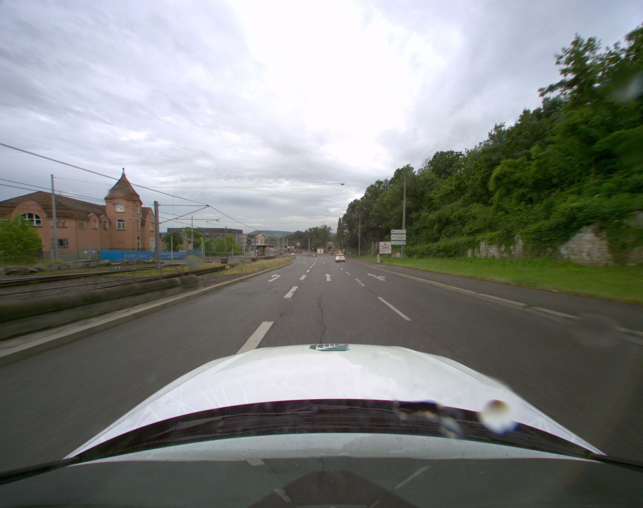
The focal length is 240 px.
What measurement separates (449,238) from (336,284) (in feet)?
63.0

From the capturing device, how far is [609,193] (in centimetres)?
1154

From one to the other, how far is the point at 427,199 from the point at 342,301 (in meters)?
33.1

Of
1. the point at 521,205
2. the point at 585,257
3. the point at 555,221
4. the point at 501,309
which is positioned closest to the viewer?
the point at 501,309

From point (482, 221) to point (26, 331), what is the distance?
971 inches

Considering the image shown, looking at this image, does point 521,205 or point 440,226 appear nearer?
point 521,205

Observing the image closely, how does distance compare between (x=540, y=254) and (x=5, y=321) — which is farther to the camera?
(x=540, y=254)

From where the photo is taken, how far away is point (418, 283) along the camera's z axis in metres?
12.1

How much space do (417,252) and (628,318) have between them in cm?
2736

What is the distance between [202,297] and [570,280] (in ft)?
44.6

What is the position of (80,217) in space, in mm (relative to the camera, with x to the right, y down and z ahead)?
(-43302, -6119, 42341)

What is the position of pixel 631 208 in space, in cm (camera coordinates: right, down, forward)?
(1248, -178, 982)

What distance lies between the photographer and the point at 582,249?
11.8 meters

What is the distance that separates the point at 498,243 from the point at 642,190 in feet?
23.5

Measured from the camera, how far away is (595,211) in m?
11.0

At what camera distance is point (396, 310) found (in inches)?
253

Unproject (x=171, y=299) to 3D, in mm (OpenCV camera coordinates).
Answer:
(-4824, 1434, 7508)

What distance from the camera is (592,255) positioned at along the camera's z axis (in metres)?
11.4

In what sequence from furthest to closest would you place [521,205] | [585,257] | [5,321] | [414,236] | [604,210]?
[414,236] → [521,205] → [585,257] → [604,210] → [5,321]

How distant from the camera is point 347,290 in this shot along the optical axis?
9991 millimetres

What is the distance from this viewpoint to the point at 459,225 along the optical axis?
24.0 m

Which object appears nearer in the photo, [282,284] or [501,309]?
[501,309]

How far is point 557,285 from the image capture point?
26.7 feet
